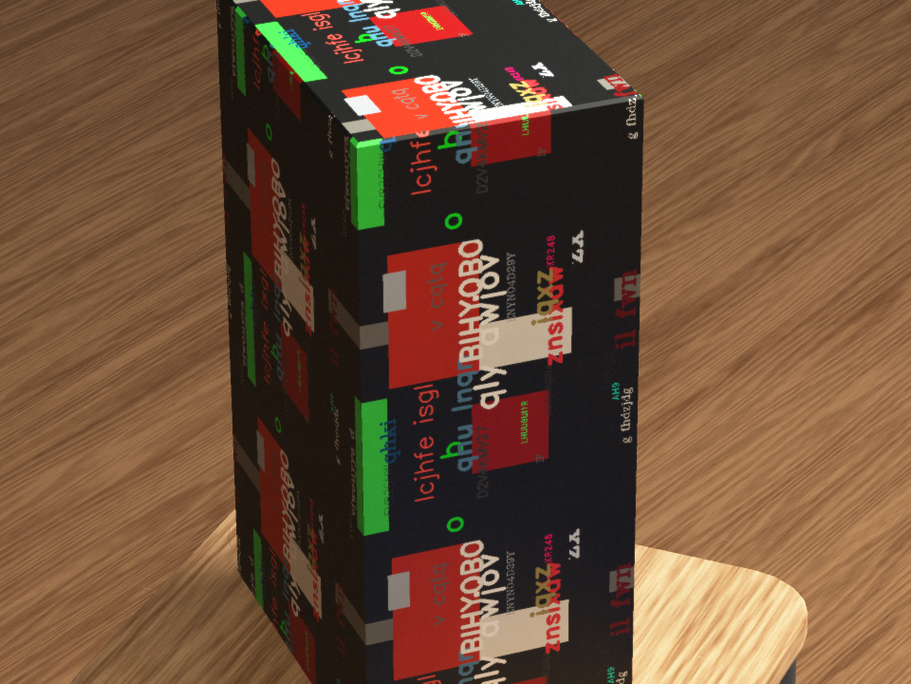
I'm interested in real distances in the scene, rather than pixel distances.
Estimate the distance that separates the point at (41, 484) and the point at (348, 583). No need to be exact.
about 59 centimeters
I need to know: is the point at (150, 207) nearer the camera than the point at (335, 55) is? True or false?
false
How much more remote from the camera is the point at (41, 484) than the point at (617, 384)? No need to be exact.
about 58 centimeters
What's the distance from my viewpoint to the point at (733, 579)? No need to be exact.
about 93 centimeters
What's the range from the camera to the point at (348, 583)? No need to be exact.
about 84 centimeters
